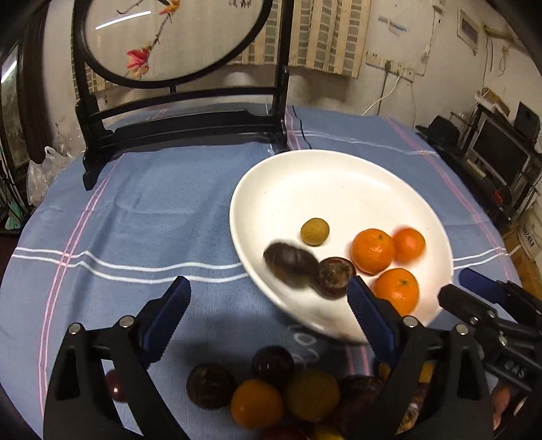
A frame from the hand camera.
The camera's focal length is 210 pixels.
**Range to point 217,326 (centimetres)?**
The depth is 14.6 centimetres.

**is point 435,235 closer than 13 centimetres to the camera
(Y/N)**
N

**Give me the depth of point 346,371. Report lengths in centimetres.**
Around 12.5 centimetres.

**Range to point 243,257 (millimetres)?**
It's about 150 millimetres away.

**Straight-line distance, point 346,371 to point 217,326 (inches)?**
Best guess: 4.3 inches.

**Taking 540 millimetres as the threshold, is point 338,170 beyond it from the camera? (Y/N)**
N

